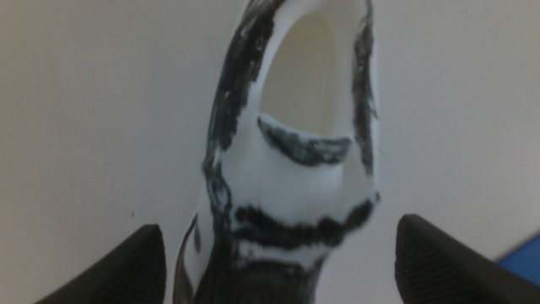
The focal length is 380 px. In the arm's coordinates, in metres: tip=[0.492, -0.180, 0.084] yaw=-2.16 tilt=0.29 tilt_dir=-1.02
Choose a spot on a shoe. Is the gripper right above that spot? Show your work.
Shoe: at (287, 169)
Spot straight below the gripper: (282, 251)
Offset right in the image ≈ 0.002 m
Offset up in the image ≈ 0.026 m
Image right, in the arm's axes = (cos(yaw), sin(yaw)) = (cos(-2.16), sin(-2.16)) = (-0.556, -0.831)
Image up, in the arm's axes = (-sin(yaw), cos(yaw)) = (0.831, -0.556)
Move = offset right · image right + offset up · image up = 0.002 · (-0.556, -0.831) + 0.026 · (0.831, -0.556) = (0.020, -0.016) m
Goal = tip + move = (0.492, -0.180) + (0.020, -0.016) = (0.512, -0.196) m
Length of the move = √(0.020² + (-0.016)²) = 0.026 m
Lined up (within 0.02 m)? 0.026 ≥ 0.02, so no
